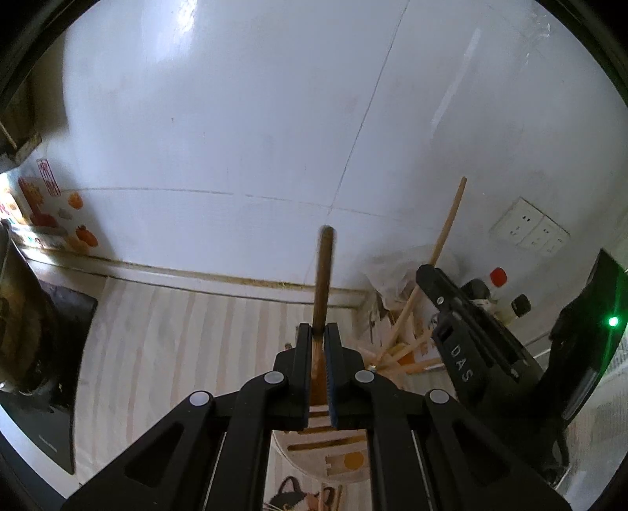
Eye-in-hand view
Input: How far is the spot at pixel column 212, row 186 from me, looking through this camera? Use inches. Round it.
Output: 10
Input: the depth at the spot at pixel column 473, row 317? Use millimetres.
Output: 139
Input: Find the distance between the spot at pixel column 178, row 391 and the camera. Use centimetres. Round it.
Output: 30
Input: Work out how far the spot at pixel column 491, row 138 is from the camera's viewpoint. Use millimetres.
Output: 177
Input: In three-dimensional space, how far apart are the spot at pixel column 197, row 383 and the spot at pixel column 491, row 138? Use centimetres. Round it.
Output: 52
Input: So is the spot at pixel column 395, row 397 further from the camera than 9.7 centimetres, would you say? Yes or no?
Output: No.
